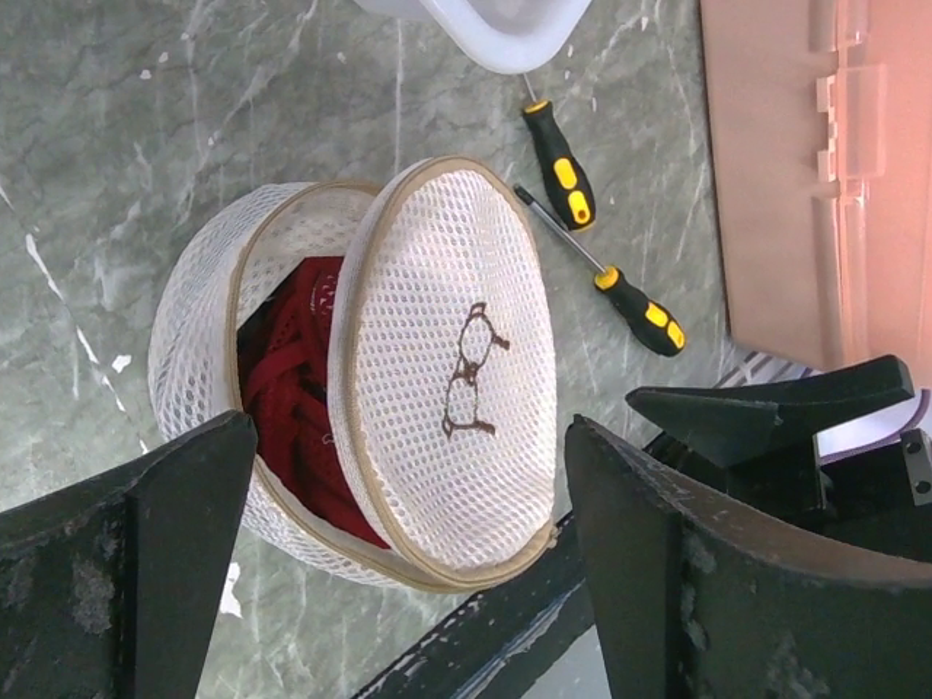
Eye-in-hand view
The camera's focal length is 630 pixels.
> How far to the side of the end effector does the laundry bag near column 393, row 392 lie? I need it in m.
0.007 m left
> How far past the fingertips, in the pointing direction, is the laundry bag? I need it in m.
0.043 m
